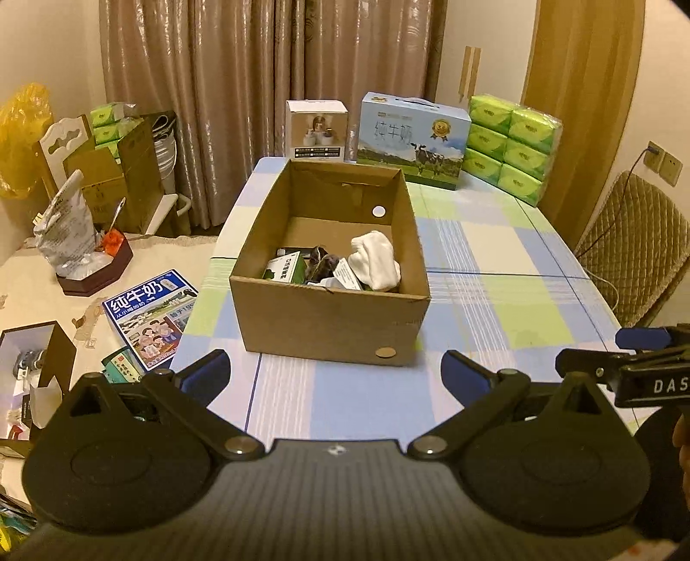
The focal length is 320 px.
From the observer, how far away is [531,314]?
0.487 m

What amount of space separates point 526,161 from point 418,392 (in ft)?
2.343

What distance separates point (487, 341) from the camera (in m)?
0.445

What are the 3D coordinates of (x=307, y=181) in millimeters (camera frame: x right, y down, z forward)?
(-56, -177, 599)

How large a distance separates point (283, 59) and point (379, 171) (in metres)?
1.160

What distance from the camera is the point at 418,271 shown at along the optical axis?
0.377 metres

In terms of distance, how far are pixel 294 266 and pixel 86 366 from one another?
2.173 ft

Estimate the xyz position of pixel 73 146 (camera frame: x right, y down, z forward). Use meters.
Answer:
(-1.142, -0.552, 0.962)

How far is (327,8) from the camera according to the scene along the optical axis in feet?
3.763

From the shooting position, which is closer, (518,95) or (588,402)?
(588,402)

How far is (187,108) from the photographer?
139.0 centimetres

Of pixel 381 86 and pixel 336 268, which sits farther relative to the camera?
pixel 381 86

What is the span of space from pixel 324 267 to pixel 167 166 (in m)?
1.344

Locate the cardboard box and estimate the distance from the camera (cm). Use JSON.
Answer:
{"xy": [332, 319], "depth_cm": 35.0}

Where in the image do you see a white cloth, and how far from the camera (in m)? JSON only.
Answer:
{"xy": [375, 259], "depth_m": 0.457}

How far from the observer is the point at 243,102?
1462 millimetres

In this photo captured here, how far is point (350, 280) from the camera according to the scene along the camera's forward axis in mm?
461

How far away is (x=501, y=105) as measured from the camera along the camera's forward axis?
27.79 inches

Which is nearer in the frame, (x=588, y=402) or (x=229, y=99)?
(x=588, y=402)
